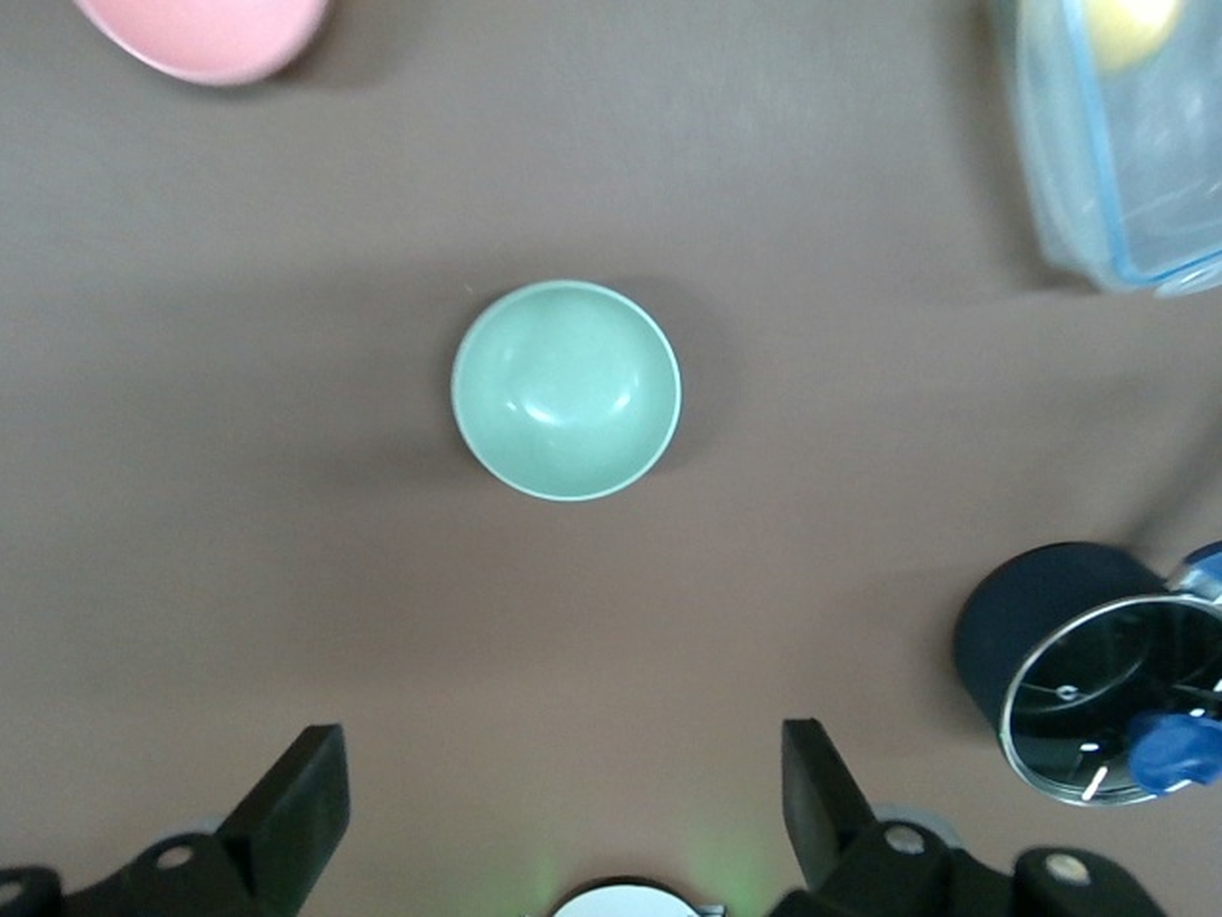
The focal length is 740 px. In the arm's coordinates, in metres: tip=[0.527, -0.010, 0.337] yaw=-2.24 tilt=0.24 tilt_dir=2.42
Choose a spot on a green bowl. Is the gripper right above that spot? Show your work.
Green bowl: pixel (566, 392)
Going straight down, the gripper lands at: (599, 370)
Offset right in the picture ≈ -0.022 m
Offset up in the picture ≈ -0.015 m
Picture right, in the arm's axes = (cos(yaw), sin(yaw)) = (cos(-2.24), sin(-2.24)) = (-0.620, -0.784)
Picture up, in the arm's axes = (-sin(yaw), cos(yaw)) = (0.784, -0.620)
Move = offset right * picture right + offset up * picture up = -0.022 * (-0.620, -0.784) + (-0.015) * (0.784, -0.620) = (0.002, 0.027) m
Target = tip + move = (0.527, -0.010) + (0.002, 0.027) = (0.529, 0.017) m
Distance to move = sqrt(0.002^2 + 0.027^2) = 0.027 m
Lined up (within 0.02 m)? 0.027 >= 0.02, so no
